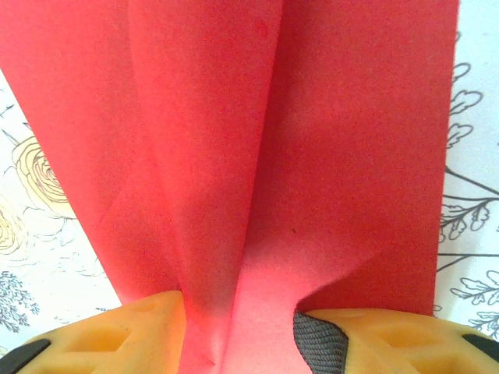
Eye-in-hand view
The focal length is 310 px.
How far must I translate sideways so my jaws align with the red paper @ (245, 151)? Use inches. Return JSON. Use signs: + is left.
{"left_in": 0.1}
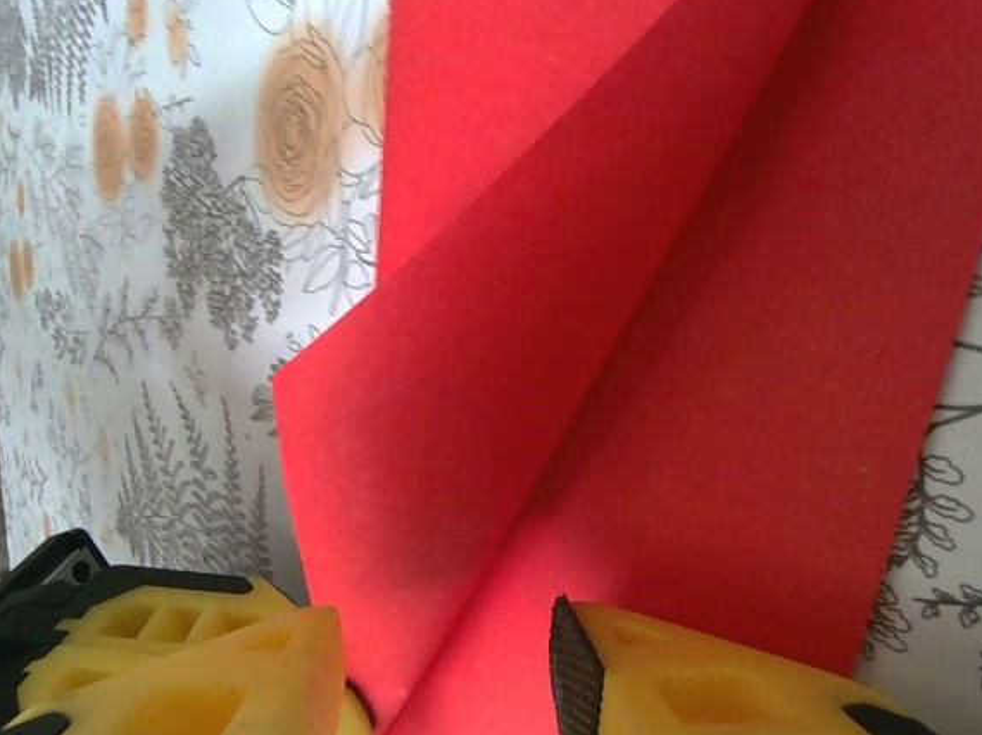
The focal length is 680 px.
How far must I translate sideways so my jaws align with the red paper @ (720, 489)? Use inches. Return JSON. Positive means left.
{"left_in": -1.4}
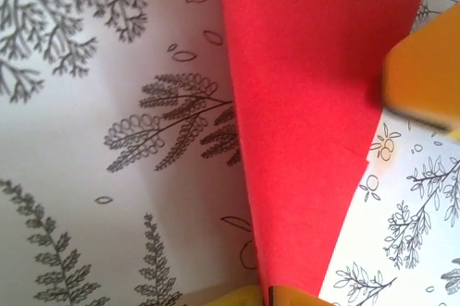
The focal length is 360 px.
How far must I translate sideways so my jaws align with the red paper @ (317, 16)? Use inches. Return JSON. Positive means left.
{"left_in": -0.6}
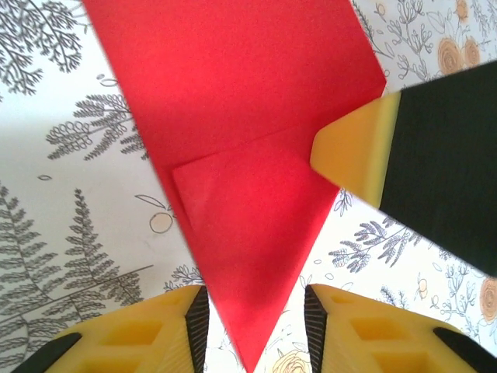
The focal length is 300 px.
How far must I translate sideways so my jaws align with the red paper @ (231, 85)? Use inches. Return JSON. Positive means left.
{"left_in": 0.4}
